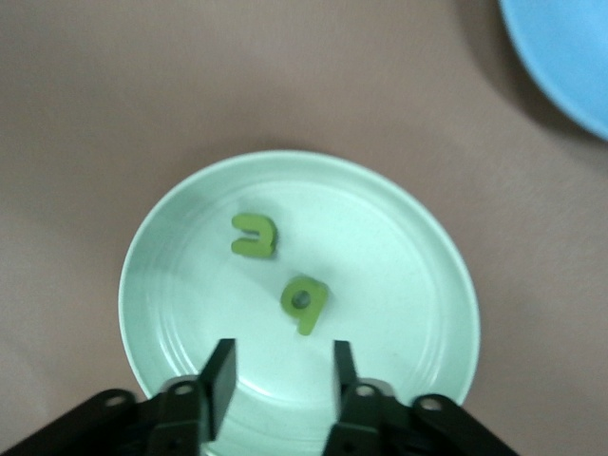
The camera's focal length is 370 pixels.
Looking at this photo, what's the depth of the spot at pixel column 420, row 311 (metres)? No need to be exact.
Maybe 0.21 m.
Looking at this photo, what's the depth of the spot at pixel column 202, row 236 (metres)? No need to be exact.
Maybe 0.21 m.
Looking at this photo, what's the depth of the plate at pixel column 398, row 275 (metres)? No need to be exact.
Maybe 0.21 m.
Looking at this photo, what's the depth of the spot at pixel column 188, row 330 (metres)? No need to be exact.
Maybe 0.23 m.
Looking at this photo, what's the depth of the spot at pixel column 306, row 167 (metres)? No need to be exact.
Maybe 0.18 m.
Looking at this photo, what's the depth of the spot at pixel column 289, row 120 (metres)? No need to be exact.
Maybe 0.20 m.
